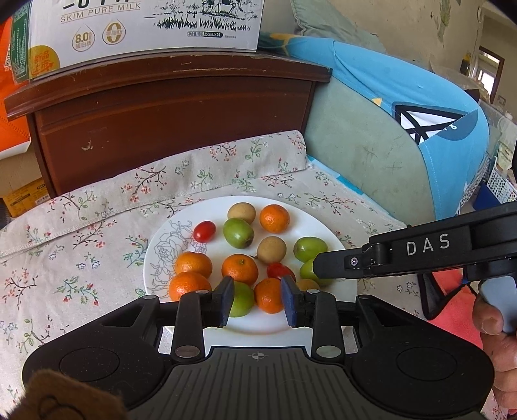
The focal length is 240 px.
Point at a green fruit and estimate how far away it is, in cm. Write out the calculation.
Pixel: (242, 300)
Edges: (240, 317), (245, 284)
Apparent size = √((245 - 240)² + (317 - 284)²) = 33 px
True size ≈ 2.6 cm
Depth = focal length · true size / apparent size = 240 · 2.6 / 33 = 18.9 cm
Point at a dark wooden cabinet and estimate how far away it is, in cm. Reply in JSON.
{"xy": [174, 116], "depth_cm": 27.6}
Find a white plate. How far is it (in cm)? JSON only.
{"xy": [310, 222], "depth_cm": 27.9}
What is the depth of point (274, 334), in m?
0.175
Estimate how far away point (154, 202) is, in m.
0.284
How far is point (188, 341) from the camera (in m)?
0.065
